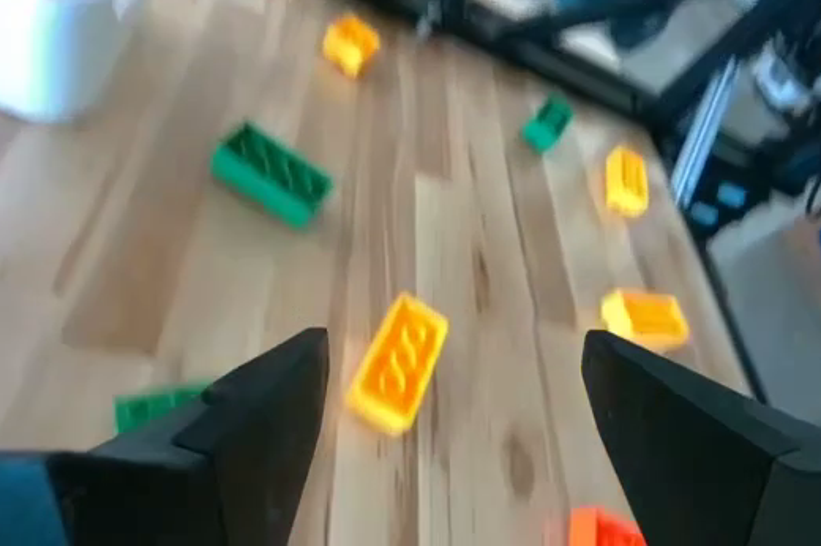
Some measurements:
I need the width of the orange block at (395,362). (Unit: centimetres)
3.6cm
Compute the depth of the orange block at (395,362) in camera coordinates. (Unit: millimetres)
260mm
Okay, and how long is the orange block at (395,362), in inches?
2.8in
